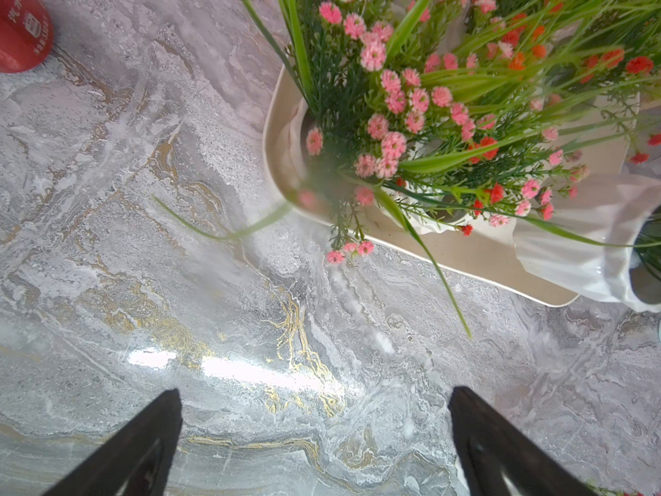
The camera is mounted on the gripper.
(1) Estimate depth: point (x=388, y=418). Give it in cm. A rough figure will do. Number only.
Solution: 34
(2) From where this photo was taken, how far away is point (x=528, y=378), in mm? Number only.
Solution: 409
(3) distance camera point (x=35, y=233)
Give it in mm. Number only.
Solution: 209
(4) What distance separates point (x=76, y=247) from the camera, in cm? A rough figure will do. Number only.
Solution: 22
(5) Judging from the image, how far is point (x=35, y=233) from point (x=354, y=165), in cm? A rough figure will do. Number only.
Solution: 26
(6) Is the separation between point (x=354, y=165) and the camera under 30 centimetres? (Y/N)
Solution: Y
